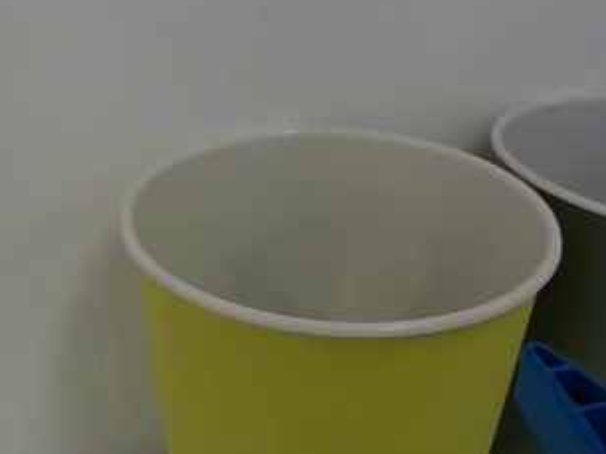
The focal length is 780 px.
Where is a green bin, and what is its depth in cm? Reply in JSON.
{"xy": [335, 387], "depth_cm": 30.2}
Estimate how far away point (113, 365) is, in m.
0.491
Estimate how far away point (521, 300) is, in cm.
30.4
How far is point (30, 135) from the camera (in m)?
0.417
